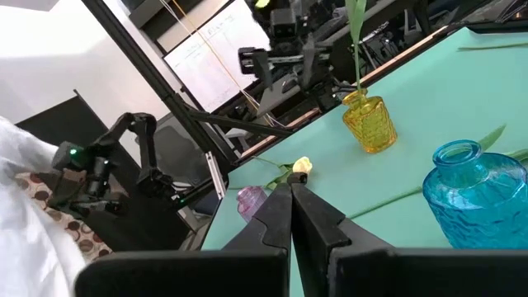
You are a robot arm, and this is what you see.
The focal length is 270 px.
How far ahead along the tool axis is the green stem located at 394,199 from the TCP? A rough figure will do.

Around 0.21 m.

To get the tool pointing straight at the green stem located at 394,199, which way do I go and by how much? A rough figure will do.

Right 0.15 m / down 0.13 m.

